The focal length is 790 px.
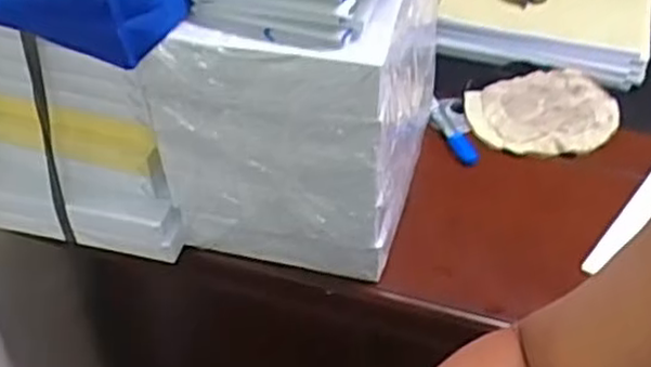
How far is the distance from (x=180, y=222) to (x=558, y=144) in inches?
17.52

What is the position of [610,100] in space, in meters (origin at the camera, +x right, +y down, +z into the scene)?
(0.353, -0.103, 0.972)

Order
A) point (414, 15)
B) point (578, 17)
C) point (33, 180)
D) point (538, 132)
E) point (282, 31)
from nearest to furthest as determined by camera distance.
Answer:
1. point (282, 31)
2. point (414, 15)
3. point (33, 180)
4. point (538, 132)
5. point (578, 17)

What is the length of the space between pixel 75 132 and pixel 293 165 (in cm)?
23.6

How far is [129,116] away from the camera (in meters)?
0.762

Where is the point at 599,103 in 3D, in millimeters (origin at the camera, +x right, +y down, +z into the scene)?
(337, -99, 967)

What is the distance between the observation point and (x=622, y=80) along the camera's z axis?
0.993 meters

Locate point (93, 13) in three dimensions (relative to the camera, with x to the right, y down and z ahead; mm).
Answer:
(-182, -133, 622)

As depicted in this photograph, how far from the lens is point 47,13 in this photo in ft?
2.053

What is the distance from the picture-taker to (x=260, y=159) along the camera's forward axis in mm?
714

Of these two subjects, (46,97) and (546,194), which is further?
(546,194)

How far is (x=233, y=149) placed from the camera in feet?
2.340

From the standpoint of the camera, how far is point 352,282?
0.807 m

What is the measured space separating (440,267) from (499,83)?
29.5 centimetres

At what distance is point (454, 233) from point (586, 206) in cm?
14.7

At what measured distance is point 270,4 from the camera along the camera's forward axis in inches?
24.66

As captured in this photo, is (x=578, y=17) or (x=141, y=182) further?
(x=578, y=17)

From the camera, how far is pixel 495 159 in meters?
0.922

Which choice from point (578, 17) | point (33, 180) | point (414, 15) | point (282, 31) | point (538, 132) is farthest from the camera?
point (578, 17)

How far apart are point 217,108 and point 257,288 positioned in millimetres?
255

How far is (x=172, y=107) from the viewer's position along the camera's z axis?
0.694 meters

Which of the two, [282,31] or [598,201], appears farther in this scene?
[598,201]

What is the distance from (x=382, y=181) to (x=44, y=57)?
34.0 cm
